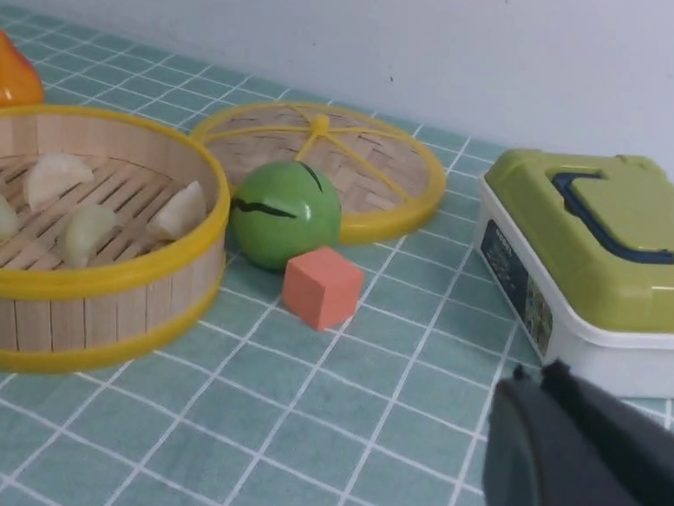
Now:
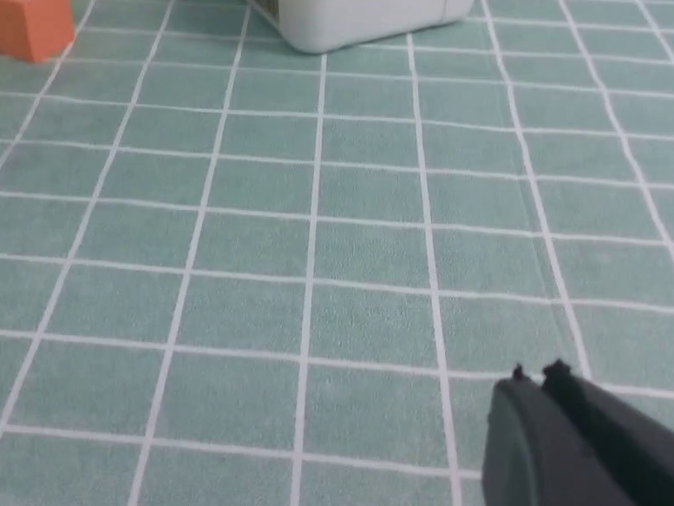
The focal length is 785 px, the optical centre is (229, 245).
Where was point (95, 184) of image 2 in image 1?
[349, 478]
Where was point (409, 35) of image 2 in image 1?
[669, 402]
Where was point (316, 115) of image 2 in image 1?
hidden
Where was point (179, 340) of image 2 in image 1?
out of view
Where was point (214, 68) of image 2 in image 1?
[474, 383]
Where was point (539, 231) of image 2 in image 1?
out of view
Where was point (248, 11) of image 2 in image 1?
[515, 328]
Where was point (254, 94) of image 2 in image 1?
hidden
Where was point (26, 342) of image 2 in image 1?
out of view
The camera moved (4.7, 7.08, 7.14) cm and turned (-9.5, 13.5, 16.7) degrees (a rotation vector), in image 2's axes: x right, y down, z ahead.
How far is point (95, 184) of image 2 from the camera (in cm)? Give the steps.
Match in image 1: (349, 478)
Lens distortion: small
With the camera's turn undone = (349, 478) rotated by (9.5, -13.5, -16.7) degrees = (205, 325)
Parallax in y = 325 − 184 = 141 px
Pixels from centre = 325 − 245 = 80 px
Depth = (focal length × move down − pixels from centre × move ahead) ÷ parallax = (785 × 7.08 − 80 × 7.14) ÷ 141 = (5557.8 − 571.2) ÷ 141 = 4986.6 ÷ 141 = 35.4 cm
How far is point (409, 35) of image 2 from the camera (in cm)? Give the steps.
Match in image 1: (669, 402)
Lens distortion: small
With the camera's turn undone = (669, 402) rotated by (9.5, -13.5, -16.7) degrees = (456, 169)
Parallax in y = 169 − 35 = 134 px
Pixels from centre = 169 − 245 = -76 px
Depth = (focal length × move down − pixels from centre × move ahead) ÷ parallax = (785 × 7.08 − (-76) × 7.14) ÷ 134 = (5557.8 − (-542.64)) ÷ 134 = 6100.44 ÷ 134 = 45.5 cm
